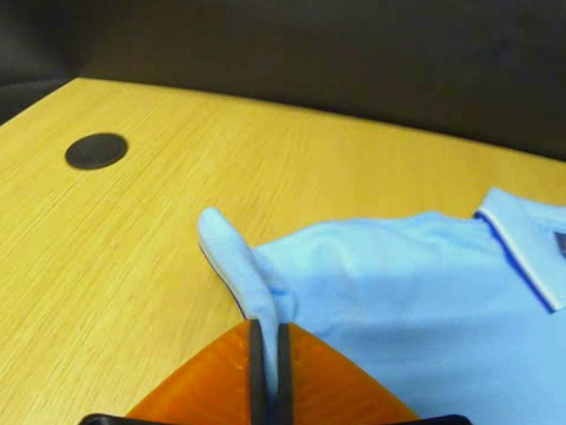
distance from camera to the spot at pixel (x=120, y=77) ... 33.3 centimeters
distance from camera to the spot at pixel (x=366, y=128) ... 31.7 centimeters
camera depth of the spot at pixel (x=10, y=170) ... 23.8 centimeters
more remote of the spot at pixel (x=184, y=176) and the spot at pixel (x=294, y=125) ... The spot at pixel (x=294, y=125)
